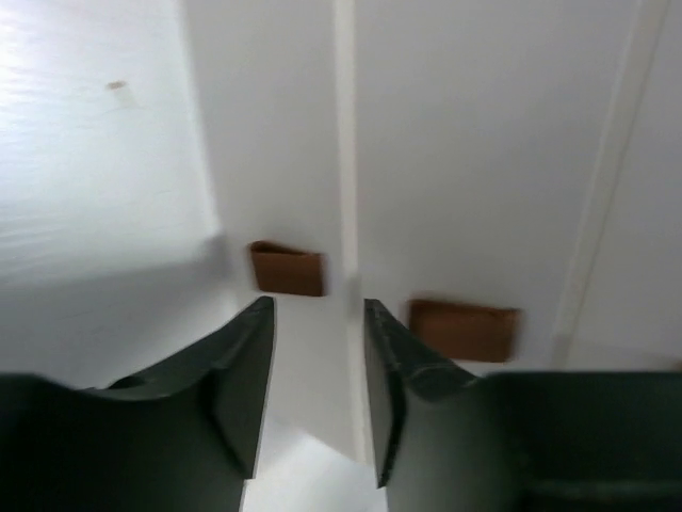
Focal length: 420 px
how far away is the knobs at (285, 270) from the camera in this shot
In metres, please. 0.178 m
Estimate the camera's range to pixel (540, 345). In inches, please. 5.3 in
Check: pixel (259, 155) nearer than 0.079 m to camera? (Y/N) N
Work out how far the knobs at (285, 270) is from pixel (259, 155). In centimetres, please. 4.8 cm
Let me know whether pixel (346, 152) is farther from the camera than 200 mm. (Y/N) N
